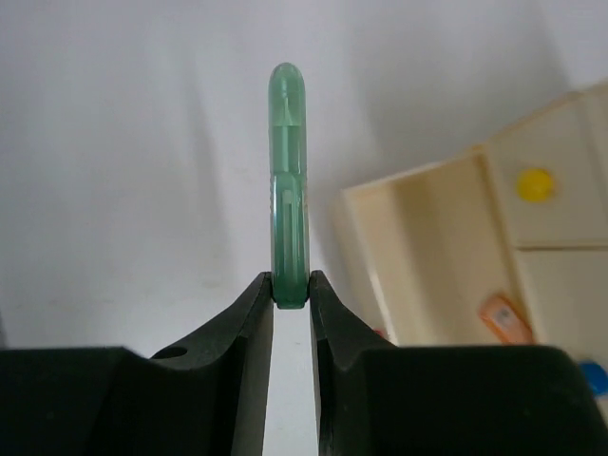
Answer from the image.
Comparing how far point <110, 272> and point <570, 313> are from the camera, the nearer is point <570, 313>.
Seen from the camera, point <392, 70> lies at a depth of 13.0 inches.
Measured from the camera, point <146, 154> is 11.9 inches away.
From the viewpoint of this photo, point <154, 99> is 12.0 inches away.
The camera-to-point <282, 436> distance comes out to 11.9 inches.
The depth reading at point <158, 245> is 11.8 inches.
